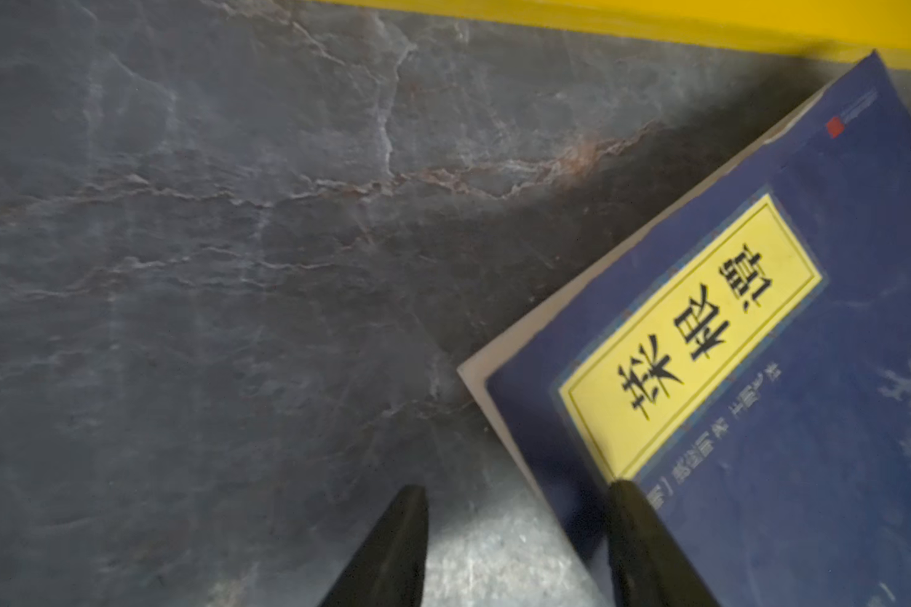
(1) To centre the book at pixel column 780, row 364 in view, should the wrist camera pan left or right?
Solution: right
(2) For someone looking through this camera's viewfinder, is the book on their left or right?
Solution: right
